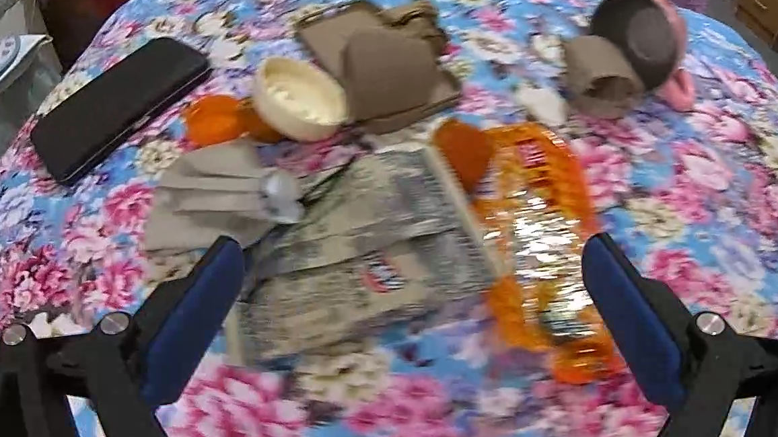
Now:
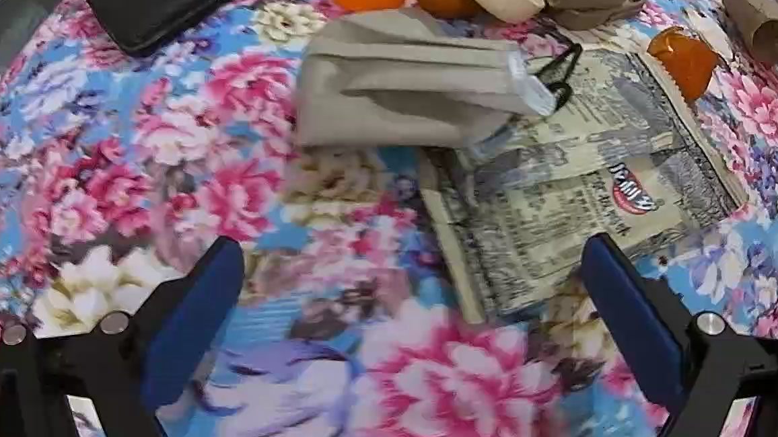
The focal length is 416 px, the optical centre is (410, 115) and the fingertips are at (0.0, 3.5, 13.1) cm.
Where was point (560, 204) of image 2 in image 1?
[314, 286]
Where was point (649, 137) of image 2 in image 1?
[406, 226]
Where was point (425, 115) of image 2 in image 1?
[219, 227]
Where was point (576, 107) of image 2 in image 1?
[348, 207]
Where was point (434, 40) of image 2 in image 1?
[227, 172]
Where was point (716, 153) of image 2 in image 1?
[487, 231]
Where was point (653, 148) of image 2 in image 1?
[407, 235]
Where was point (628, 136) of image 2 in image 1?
[382, 228]
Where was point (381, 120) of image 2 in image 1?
[193, 231]
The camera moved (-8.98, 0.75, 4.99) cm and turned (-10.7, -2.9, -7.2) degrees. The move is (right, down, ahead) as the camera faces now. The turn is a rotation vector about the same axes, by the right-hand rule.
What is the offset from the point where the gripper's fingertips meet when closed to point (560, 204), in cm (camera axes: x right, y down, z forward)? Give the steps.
Same point in image 1: (314, 286)
Lens distortion: too large to triangulate
Estimated depth ≈ 12.9 cm
Right of the camera ≈ 5.0 cm
Down from the camera ≈ 2.9 cm
From the fingertips = (right, down, depth) − fingertips = (5.0, 2.9, 12.9) − (0.0, 3.5, 13.1) = (5.0, -0.6, -0.2) cm
Between the fingers? maybe
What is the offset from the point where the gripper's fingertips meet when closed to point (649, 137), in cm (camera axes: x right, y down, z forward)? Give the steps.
Same point in image 1: (406, 226)
Lens distortion: too large to triangulate
Estimated depth ≈ 14.5 cm
Right of the camera ≈ 9.5 cm
Down from the camera ≈ 0.9 cm
From the fingertips = (right, down, depth) − fingertips = (9.5, 0.9, 14.5) − (0.0, 3.5, 13.1) = (9.5, -2.6, 1.4) cm
Between the fingers? no
